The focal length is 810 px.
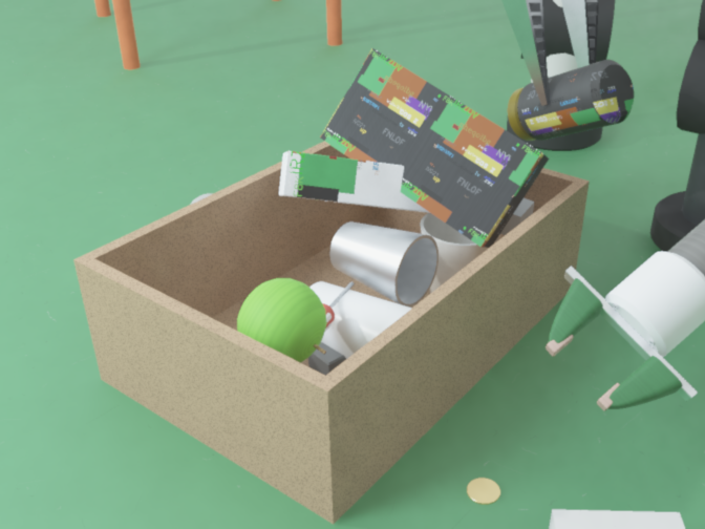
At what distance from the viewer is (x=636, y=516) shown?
1.694 feet

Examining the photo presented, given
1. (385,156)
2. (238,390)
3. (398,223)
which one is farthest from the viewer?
(398,223)

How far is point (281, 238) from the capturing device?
818 mm

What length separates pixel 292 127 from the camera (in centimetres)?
119.2

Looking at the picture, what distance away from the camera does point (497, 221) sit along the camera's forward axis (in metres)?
0.70

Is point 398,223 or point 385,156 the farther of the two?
point 398,223

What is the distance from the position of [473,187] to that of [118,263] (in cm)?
30.7

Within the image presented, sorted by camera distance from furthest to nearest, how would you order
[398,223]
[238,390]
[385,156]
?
[398,223] > [385,156] > [238,390]

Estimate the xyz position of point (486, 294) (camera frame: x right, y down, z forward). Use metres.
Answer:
(0.108, 0.024, 0.645)

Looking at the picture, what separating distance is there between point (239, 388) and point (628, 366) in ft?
1.15

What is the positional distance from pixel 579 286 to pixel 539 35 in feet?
1.06

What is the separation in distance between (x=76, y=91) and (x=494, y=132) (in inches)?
34.19

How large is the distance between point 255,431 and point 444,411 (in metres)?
0.16

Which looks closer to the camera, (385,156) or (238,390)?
(238,390)

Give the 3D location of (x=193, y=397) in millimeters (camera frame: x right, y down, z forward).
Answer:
(-119, 100, 614)

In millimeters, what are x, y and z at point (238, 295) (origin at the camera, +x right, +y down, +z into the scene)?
(-111, 30, 794)

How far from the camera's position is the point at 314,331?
0.57 m

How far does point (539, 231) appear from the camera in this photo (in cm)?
69.3

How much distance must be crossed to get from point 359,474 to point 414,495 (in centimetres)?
4.6

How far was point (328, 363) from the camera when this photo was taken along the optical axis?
67.3 cm

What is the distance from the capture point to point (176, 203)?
98.8 cm

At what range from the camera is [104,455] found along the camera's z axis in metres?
0.63
